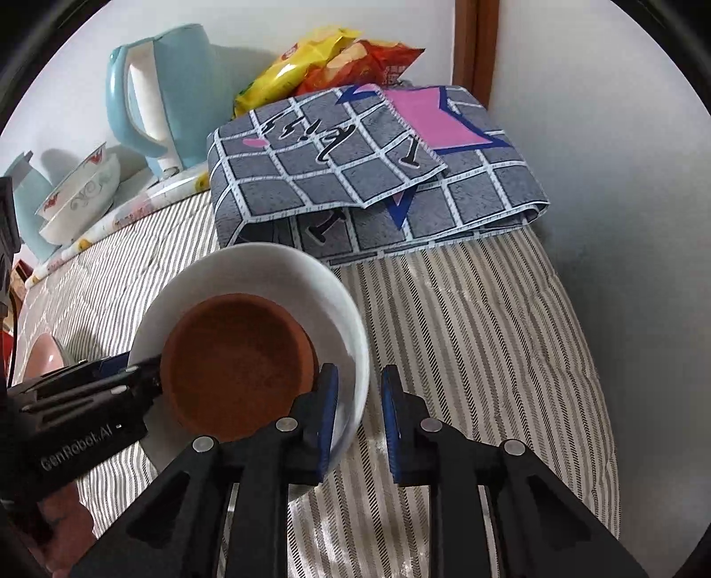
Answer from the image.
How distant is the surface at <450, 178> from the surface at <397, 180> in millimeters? Approx. 44 mm.
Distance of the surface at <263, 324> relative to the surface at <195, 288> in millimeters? Approx. 47 mm.
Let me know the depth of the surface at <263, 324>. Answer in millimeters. Approx. 122 mm.
